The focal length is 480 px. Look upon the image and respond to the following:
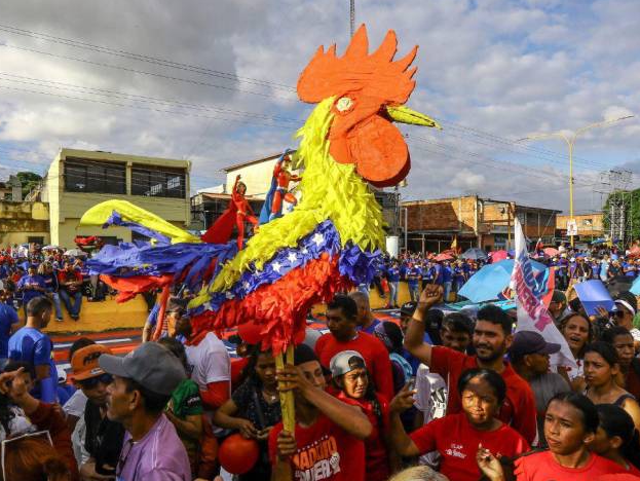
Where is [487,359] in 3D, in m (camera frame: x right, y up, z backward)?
(0.90, -0.64, -2.59)

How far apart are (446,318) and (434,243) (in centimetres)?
3654

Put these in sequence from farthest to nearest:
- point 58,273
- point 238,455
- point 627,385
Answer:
point 58,273, point 627,385, point 238,455

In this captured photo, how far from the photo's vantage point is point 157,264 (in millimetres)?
2204

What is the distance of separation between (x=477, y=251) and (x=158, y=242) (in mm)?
19732

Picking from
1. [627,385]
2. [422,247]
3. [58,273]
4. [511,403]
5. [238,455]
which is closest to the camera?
[238,455]

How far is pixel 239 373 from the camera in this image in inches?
119

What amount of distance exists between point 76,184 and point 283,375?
24.5m

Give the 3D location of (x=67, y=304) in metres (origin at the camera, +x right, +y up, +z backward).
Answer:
(-5.65, -1.44, -10.74)

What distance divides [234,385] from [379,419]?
1.13m

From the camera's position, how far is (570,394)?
6.39ft

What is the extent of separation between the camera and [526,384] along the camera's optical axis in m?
2.52

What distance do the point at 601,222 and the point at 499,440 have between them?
62.3 metres

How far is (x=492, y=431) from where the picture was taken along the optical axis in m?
2.12

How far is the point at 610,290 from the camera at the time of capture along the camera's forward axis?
8.21m

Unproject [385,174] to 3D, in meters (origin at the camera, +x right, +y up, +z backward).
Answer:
(0.27, 0.27, -1.97)

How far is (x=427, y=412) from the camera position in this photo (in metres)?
2.85

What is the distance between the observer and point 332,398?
6.25ft

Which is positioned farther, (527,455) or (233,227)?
(233,227)

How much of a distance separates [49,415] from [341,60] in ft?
7.17

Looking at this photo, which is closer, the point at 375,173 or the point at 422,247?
the point at 375,173

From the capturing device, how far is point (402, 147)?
6.57 feet
